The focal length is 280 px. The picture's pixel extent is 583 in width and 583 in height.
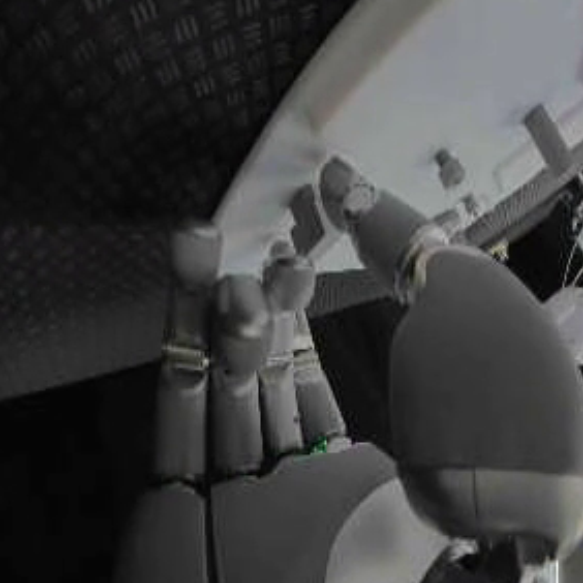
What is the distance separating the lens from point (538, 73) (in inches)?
3.22

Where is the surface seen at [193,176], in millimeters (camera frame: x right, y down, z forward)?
(-40, -35, 105)

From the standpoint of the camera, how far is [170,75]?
69 mm

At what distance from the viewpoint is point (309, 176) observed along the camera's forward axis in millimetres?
124

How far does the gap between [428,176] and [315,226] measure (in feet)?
0.242

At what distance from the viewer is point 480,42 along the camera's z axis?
0.208 feet

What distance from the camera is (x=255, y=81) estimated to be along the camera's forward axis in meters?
0.082

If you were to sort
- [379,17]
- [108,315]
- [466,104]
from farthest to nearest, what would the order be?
[108,315] → [466,104] → [379,17]

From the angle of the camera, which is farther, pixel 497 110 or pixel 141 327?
pixel 141 327

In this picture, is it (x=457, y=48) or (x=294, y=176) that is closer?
(x=457, y=48)

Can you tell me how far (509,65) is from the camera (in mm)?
74

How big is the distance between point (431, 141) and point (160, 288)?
0.528 ft

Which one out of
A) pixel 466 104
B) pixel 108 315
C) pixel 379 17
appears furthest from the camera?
pixel 108 315

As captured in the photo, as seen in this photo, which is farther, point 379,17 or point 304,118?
point 304,118

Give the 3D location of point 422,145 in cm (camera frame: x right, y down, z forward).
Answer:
(5.7, -5.3, 10.9)

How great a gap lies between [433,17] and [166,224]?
0.119 meters

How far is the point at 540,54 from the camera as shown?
0.233ft

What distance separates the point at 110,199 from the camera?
9.4cm

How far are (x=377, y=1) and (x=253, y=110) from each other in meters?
0.050

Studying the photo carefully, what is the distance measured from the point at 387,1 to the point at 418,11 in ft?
0.033

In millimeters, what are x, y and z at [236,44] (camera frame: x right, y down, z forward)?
(-18, -56, 69)

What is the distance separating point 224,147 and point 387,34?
0.214ft

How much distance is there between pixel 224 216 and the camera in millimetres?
126
